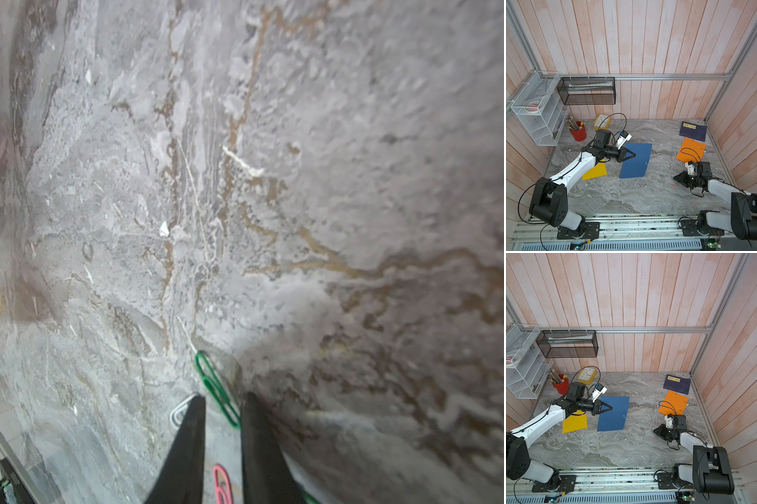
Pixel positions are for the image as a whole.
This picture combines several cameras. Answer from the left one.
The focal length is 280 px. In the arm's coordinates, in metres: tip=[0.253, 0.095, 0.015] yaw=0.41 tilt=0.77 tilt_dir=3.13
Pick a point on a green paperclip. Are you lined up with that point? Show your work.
Green paperclip: pixel (217, 387)
Where the gripper would land, going straight down: (241, 400)
Gap right in the picture ≈ -0.011 m
Gap up in the picture ≈ -0.001 m
Picture right, in the arm's axes = (cos(yaw), sin(yaw)) = (cos(0.41), sin(0.41)) = (0.917, 0.399)
Picture up, in the arm's axes = (-sin(yaw), cos(yaw)) = (-0.399, 0.917)
Move = gap right × picture right + gap up × picture up = -0.011 × (0.917, 0.399) + (-0.001) × (-0.399, 0.917) = (-0.010, -0.005) m
Goal = tip + move = (0.253, 0.095) + (-0.010, -0.005) = (0.243, 0.090) m
Length of the move = √((-0.010)² + (-0.005)²) = 0.011 m
Lined up (within 0.02 m)? 0.011 < 0.02, so yes
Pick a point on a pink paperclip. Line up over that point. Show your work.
Pink paperclip: pixel (222, 482)
Where the gripper would land, going straight down: (241, 400)
Gap right in the picture ≈ -0.009 m
Gap up in the picture ≈ -0.039 m
Picture right, in the arm's axes = (cos(yaw), sin(yaw)) = (cos(0.41), sin(0.41)) = (0.917, 0.399)
Picture up, in the arm's axes = (-sin(yaw), cos(yaw)) = (-0.399, 0.917)
Move = gap right × picture right + gap up × picture up = -0.009 × (0.917, 0.399) + (-0.039) × (-0.399, 0.917) = (0.007, -0.039) m
Goal = tip + move = (0.253, 0.095) + (0.007, -0.039) = (0.260, 0.056) m
Length of the move = √(0.007² + (-0.039)²) = 0.040 m
Lined up already (within 0.02 m)? 0.040 ≥ 0.02, so no
